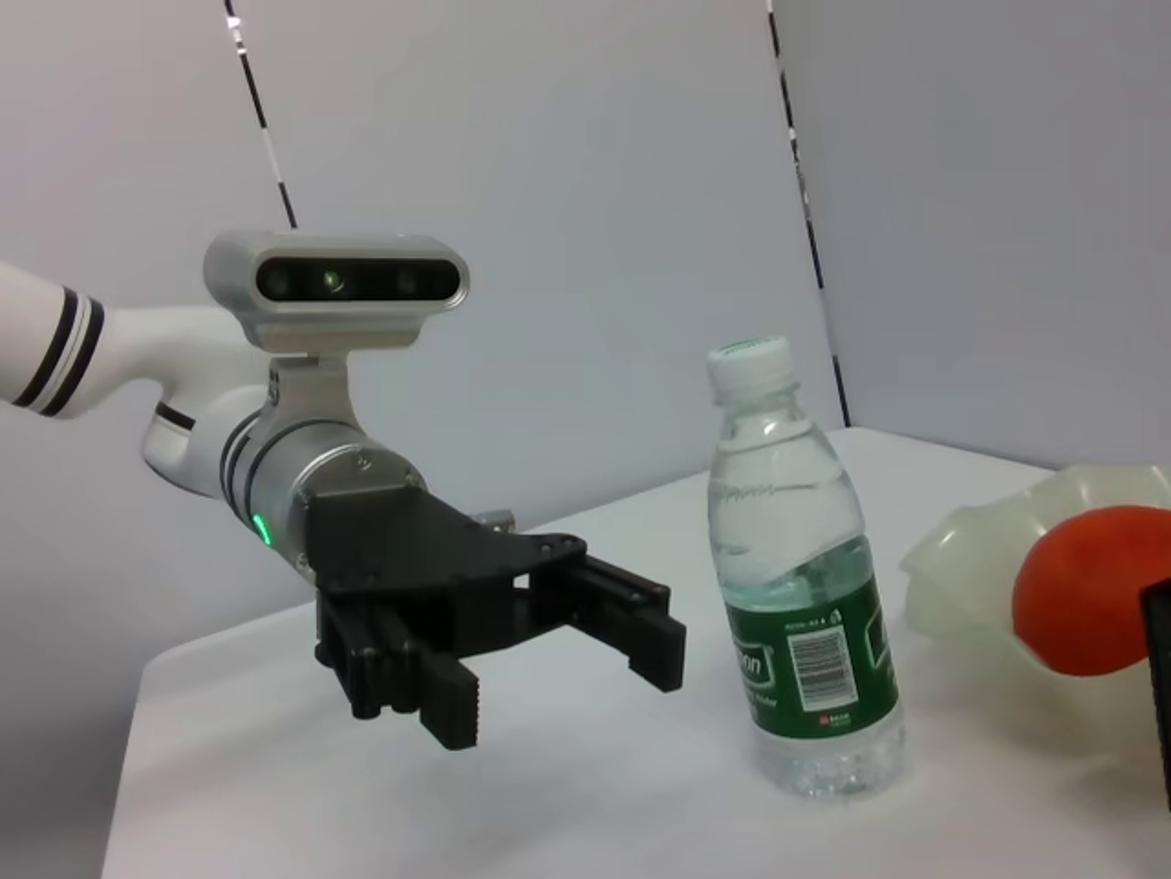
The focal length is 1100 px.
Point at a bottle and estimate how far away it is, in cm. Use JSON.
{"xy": [791, 550], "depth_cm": 40.5}
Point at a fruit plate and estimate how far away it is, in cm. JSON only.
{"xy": [961, 568], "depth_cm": 51.4}
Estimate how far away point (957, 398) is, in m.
0.815
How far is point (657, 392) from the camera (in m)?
0.923
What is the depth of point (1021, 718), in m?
0.458
